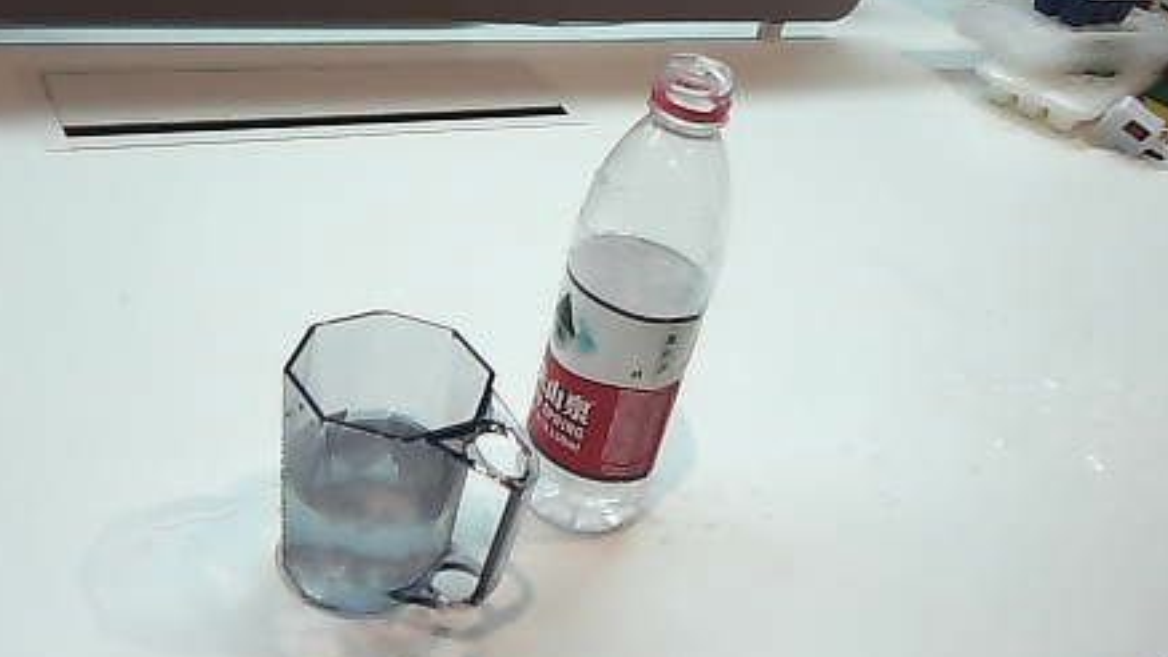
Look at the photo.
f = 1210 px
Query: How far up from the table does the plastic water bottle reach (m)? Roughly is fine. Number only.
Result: 0.22
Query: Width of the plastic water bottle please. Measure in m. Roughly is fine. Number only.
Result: 0.06
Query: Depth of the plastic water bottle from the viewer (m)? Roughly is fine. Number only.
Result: 0.49
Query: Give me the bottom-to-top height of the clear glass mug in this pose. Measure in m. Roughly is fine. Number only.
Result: 0.10
